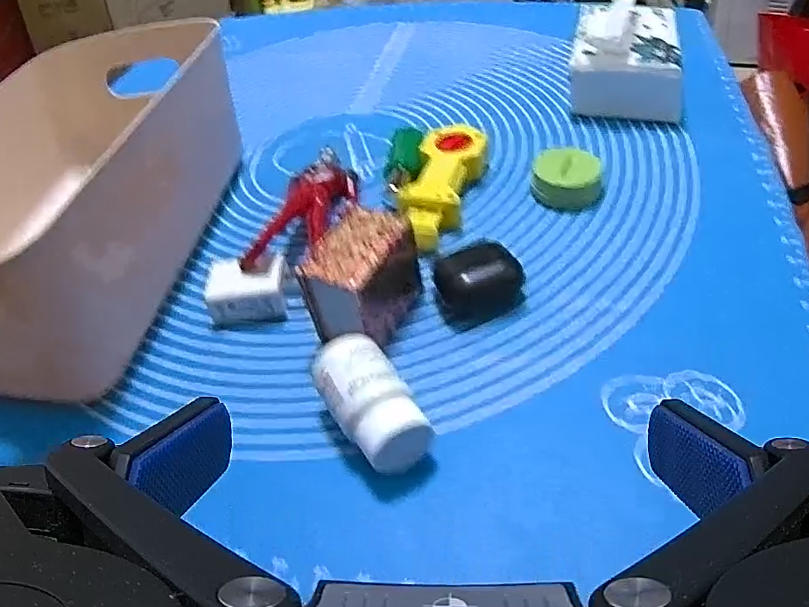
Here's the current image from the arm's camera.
1. distance from the blue silicone mat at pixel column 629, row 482 to the round green tin at pixel column 567, row 177? Use mm. Answer in JSON.
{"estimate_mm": 214}
2. 77 mm wide hole, the round green tin pass or not
Answer in JSON.
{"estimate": true}
3. Any idea how wide the black rounded case is? Use mm. Answer in JSON.
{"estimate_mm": 50}
4. Can you estimate how wide the white pill bottle actually is? Use mm. Answer in JSON.
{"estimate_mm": 36}
5. What's the distance from my viewpoint to the white tissue box? Use mm. Answer in JSON.
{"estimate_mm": 477}
6. How long is the white pill bottle in reality? Use mm. Answer in JSON.
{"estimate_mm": 71}
7. Need the farther of the white pill bottle and the white cube-shaped charger from the camera. Answer in JSON.
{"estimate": "white cube-shaped charger"}
